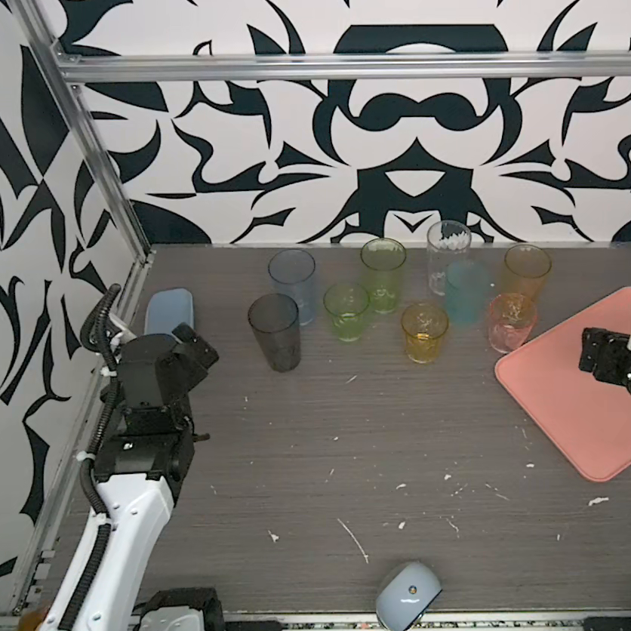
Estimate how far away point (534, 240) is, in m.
1.288
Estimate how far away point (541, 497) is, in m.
0.896
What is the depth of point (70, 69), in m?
0.948
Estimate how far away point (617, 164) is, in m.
1.143
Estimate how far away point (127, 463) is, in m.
0.559
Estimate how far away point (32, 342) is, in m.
0.919
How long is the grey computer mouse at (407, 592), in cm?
9.5
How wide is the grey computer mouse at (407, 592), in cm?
6.6
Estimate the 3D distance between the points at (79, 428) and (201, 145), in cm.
56.6
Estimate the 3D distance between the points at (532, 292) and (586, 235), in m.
0.317
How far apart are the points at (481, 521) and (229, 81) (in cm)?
84.3
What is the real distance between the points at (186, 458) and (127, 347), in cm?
13.5
